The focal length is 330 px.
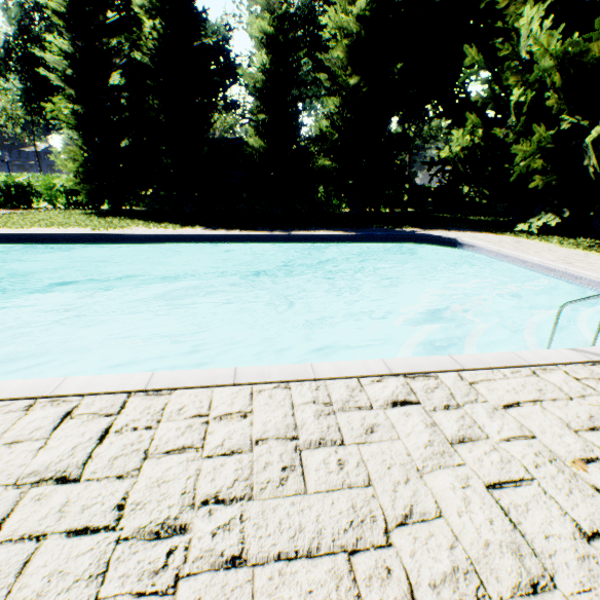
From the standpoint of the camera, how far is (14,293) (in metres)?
12.3

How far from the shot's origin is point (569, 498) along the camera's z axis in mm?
2188

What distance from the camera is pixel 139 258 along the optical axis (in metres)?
12.5

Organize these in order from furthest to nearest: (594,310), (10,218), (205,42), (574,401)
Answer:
(205,42), (10,218), (594,310), (574,401)

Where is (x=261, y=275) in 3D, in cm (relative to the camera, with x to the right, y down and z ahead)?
(-156, -98, 1333)

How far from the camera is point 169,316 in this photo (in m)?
11.4

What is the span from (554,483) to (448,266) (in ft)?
38.8

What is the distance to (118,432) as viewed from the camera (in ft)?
8.92

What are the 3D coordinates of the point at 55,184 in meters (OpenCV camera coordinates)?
(-15.16, -7.20, 20.59)

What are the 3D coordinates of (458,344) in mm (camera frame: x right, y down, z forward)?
(3940, 1105, 8110)

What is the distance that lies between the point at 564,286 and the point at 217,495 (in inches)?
390

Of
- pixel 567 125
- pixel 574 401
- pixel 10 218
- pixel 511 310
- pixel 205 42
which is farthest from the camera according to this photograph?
pixel 205 42

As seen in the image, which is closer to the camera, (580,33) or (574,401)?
(574,401)

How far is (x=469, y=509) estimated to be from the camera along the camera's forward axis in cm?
211

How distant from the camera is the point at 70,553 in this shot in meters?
1.85

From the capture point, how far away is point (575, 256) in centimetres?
994

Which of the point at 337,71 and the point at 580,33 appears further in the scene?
the point at 337,71

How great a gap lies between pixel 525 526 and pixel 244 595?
1.70 meters

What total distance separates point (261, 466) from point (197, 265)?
448 inches

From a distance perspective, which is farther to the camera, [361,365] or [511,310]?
[511,310]

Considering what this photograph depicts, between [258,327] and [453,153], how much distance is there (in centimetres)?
1217

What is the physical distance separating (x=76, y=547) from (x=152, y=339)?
8531 mm

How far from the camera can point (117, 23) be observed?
104 feet
